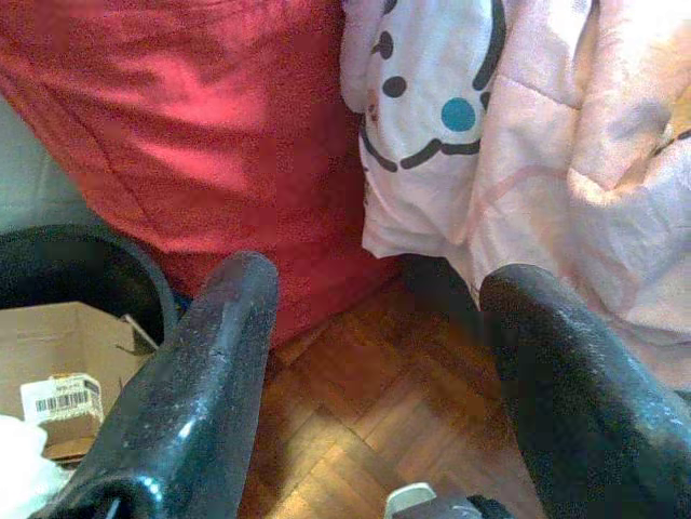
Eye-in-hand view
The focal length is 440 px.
The 3D distance between pixel (438,123) and pixel (174,87) comes to 204 mm.
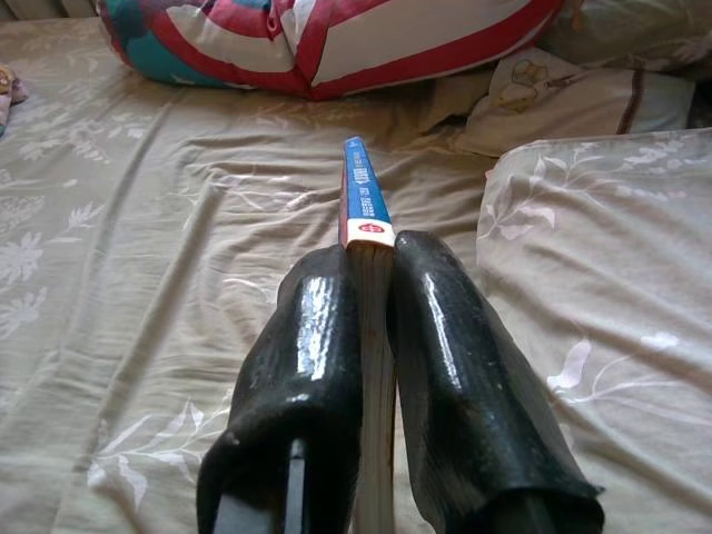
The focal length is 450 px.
The 3D distance between pixel (434,293) and pixel (253,40) comes to 836 mm.
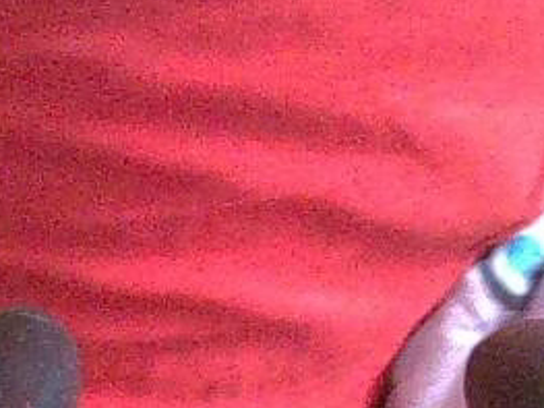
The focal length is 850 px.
The 3D distance between pixel (454,102) and pixel (154,52) comes to 114 mm.
